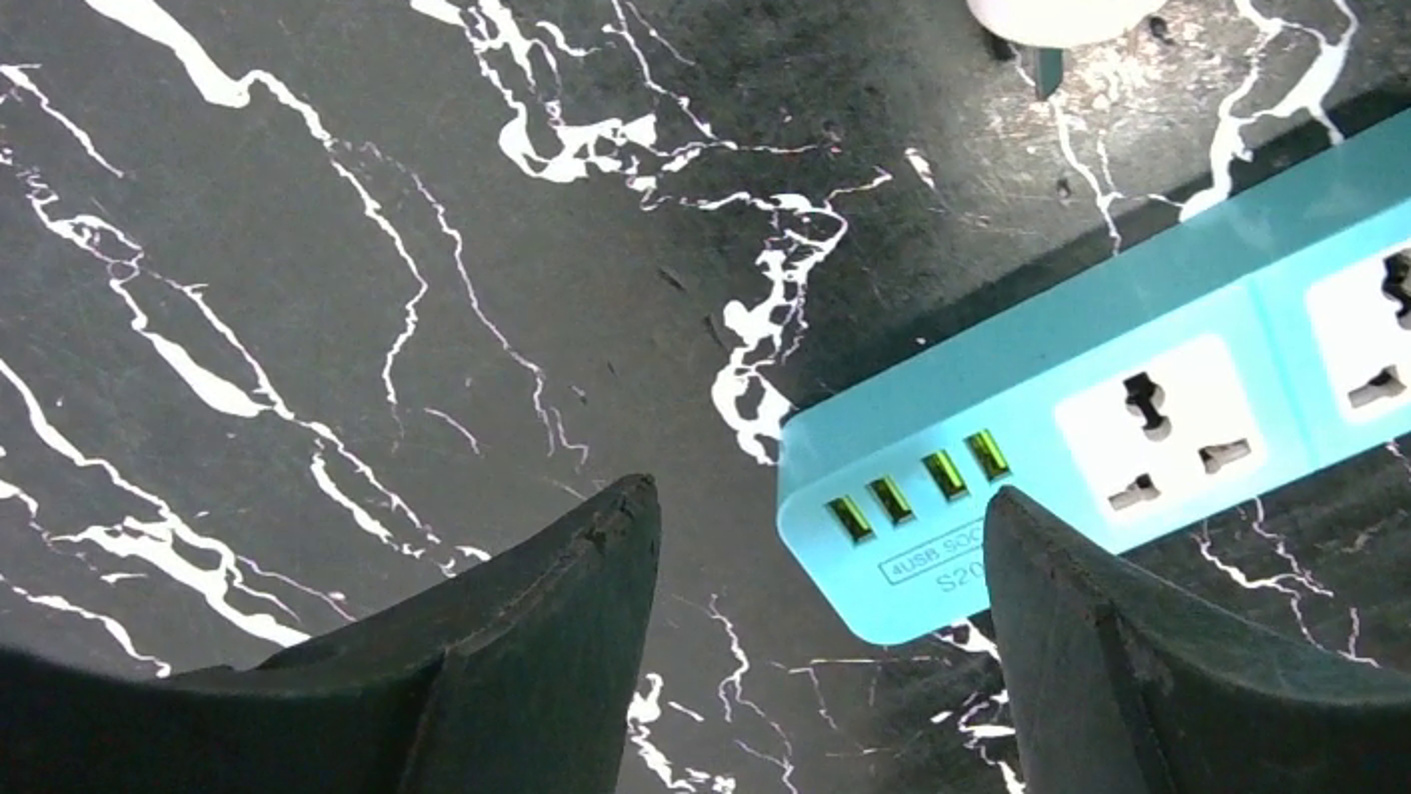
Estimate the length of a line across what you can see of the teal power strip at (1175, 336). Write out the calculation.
True size ≈ 5.6 cm
Edge pixels: (1136, 247), (1248, 499)
Size in the image = sqrt((1248 - 1136)^2 + (499 - 247)^2) = 276 px
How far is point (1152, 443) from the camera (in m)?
0.17
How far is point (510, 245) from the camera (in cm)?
18.2
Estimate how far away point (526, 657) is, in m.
0.09
